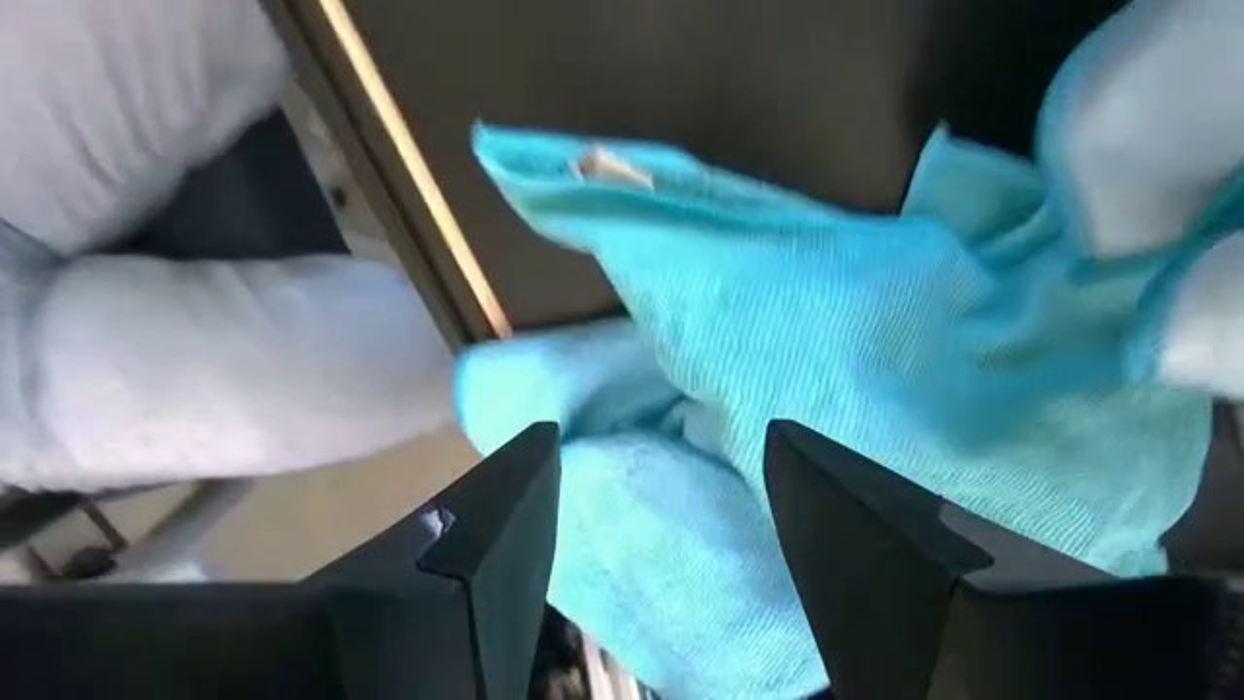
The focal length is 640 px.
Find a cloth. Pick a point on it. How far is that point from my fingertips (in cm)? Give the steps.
Where the fingertips would meet: pixel (680, 455), depth ≈ 10.9 cm
Cloth: pixel (935, 329), depth ≈ 17.9 cm
Ahead = object depth − fingertip depth = 17.9 − 10.9 = 7.0 cm
Right of the fingertips ≈ 7.9 cm
Down from the fingertips ≈ -2.4 cm
Distance = √(ahead² + right² + down²) = √(7.0² + 7.9² + (-2.4)²) = 10.8 cm
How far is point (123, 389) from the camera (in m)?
0.480
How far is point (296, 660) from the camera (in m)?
0.036
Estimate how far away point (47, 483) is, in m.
0.529
